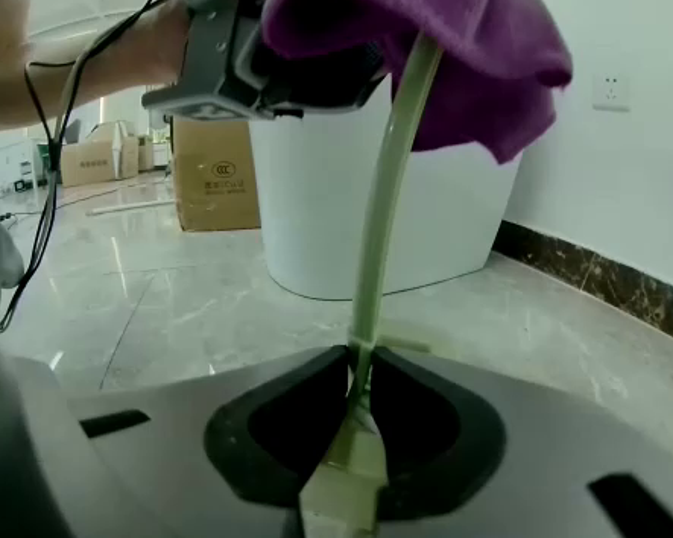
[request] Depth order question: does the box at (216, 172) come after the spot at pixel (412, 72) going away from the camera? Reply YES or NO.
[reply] YES
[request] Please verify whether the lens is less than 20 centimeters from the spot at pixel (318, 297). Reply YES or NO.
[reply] NO
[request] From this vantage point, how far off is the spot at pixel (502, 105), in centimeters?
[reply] 6.6 centimeters
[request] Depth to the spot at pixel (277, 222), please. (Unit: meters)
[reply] 0.315 meters
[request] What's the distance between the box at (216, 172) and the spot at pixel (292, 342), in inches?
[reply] 21.9 inches
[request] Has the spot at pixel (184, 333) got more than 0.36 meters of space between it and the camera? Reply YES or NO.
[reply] NO
